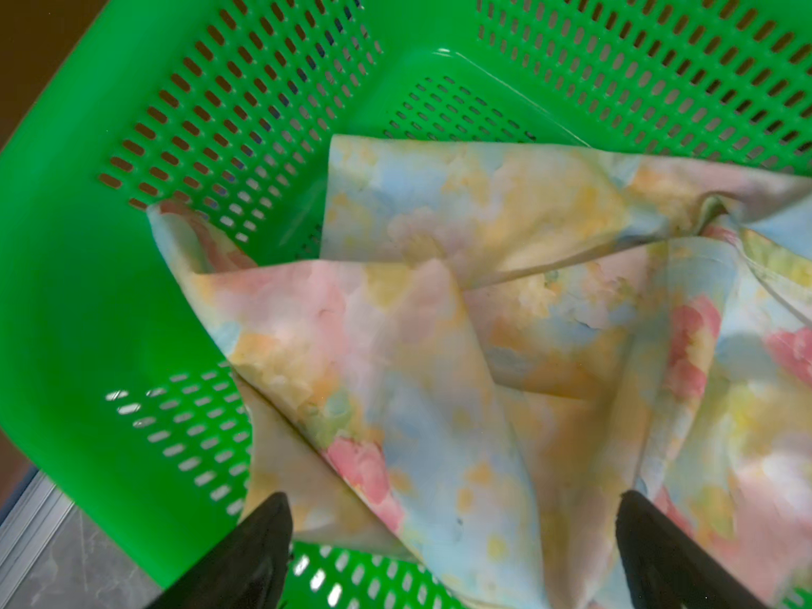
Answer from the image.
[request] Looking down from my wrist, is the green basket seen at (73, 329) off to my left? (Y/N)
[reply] Y
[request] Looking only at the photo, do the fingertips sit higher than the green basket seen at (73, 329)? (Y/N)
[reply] N.
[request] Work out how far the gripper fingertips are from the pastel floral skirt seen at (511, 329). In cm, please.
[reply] 10.3 centimeters away.
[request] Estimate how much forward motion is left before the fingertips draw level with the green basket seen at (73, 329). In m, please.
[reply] About 0.048 meters.
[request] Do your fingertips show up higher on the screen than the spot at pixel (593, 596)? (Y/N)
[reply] Y.
